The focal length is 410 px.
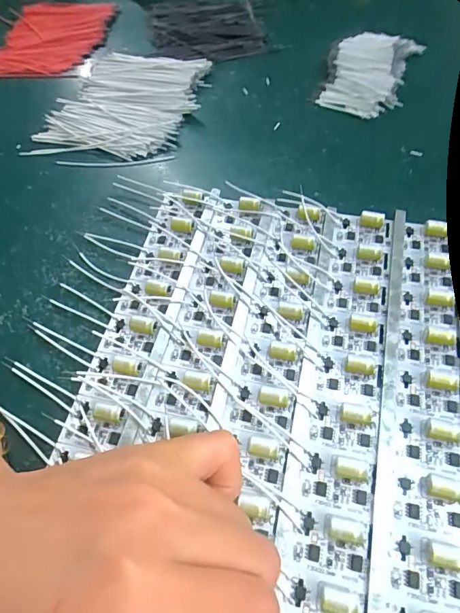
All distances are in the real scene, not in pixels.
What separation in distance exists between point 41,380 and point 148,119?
0.651ft

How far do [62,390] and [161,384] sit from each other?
4.7 centimetres

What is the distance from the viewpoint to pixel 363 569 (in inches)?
5.88

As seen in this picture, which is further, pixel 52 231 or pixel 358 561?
pixel 52 231

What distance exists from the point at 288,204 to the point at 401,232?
0.07 metres

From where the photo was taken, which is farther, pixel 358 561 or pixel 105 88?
pixel 105 88

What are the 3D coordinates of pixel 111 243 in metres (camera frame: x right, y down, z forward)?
(-0.069, -0.037, 0.239)

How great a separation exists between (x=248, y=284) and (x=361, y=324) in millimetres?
61

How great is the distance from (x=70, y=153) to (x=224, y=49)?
6.49 inches

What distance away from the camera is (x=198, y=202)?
0.809ft

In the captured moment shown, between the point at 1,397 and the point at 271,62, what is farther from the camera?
the point at 271,62

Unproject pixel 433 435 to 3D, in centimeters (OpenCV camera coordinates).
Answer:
(8.3, 5.3, 16.7)

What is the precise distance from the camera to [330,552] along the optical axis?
153 millimetres

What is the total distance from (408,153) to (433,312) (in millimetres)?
124

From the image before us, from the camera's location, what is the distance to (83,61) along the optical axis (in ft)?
1.15

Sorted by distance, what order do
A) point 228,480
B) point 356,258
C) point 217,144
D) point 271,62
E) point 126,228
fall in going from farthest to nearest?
point 271,62
point 217,144
point 126,228
point 356,258
point 228,480

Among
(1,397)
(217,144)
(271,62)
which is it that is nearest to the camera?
(1,397)

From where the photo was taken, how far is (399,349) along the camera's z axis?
7.62 inches

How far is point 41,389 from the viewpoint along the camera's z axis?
0.19 metres

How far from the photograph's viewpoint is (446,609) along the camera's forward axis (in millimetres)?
142

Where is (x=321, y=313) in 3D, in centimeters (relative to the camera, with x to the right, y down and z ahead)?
(4.6, 0.4, 20.7)

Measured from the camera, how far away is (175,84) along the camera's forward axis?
0.31 meters

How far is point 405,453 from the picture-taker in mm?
169
